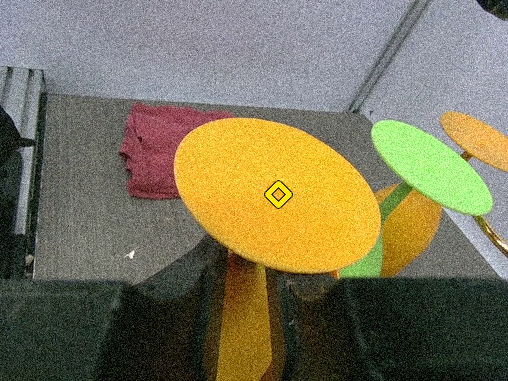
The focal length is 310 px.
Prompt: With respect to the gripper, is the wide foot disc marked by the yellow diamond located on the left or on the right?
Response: Right.

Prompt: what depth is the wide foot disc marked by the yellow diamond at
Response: 10.6 centimetres.

